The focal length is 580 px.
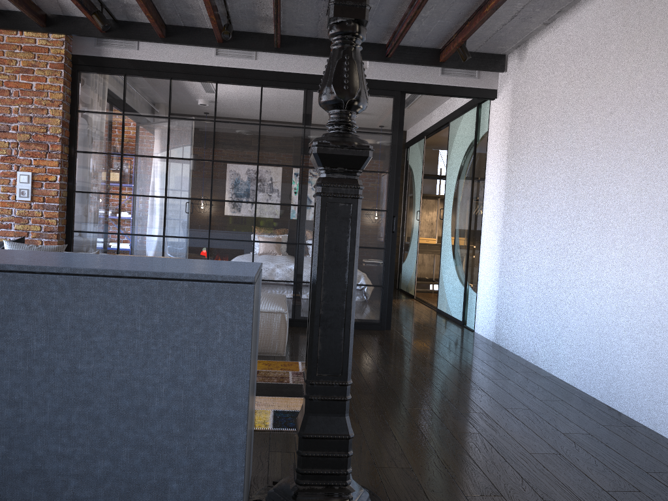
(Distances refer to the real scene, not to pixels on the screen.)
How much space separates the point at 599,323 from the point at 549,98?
6.23ft

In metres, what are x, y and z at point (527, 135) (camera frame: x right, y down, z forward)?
(1.66, -1.02, 4.97)

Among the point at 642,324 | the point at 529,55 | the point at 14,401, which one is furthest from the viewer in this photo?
the point at 529,55

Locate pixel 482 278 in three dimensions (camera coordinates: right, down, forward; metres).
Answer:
(1.51, 0.25, 5.87)

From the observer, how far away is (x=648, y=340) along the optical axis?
3.21m

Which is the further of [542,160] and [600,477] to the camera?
[542,160]

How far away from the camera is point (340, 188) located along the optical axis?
1.93m

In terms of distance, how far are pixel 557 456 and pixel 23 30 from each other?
5.34 m

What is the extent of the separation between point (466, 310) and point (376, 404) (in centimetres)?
332

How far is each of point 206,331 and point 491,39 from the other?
4417 mm

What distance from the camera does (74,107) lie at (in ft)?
17.7

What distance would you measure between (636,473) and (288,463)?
152cm

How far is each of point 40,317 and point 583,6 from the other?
4.11 metres

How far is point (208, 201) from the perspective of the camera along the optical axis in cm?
556

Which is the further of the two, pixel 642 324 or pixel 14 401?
pixel 642 324

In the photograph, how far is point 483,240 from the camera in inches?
232

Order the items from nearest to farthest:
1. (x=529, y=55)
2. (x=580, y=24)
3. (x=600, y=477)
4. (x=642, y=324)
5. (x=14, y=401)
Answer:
(x=14, y=401) < (x=600, y=477) < (x=642, y=324) < (x=580, y=24) < (x=529, y=55)

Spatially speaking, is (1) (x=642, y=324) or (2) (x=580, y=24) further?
(2) (x=580, y=24)

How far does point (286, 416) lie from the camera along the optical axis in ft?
9.76

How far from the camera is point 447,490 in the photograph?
7.36 ft

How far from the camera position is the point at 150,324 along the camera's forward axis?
1620 millimetres

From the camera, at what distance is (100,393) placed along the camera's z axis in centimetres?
162

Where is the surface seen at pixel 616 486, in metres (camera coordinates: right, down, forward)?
(1.16, 0.95, 2.38)
